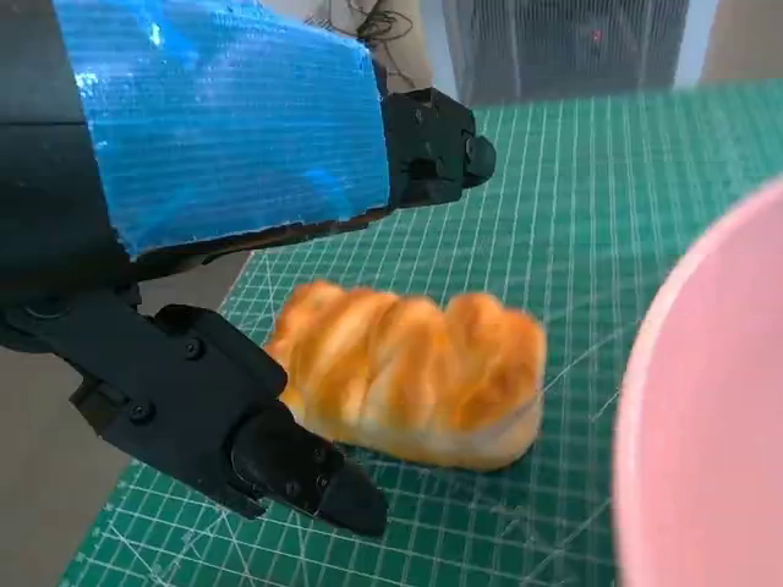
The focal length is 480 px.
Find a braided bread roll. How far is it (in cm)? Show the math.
Position in the image: (404, 378)
Endpoints: (398, 456), (410, 297)
Span in the image = sqrt((410 - 398)^2 + (456 - 297)^2) = 159 px
Actual span: about 5.8 cm
Distance = focal length * actual span / span in the image = 480 * 5.8 / 159 = 17.5 cm
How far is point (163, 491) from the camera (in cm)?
20.1
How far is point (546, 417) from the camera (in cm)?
18.1
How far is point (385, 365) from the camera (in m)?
0.167
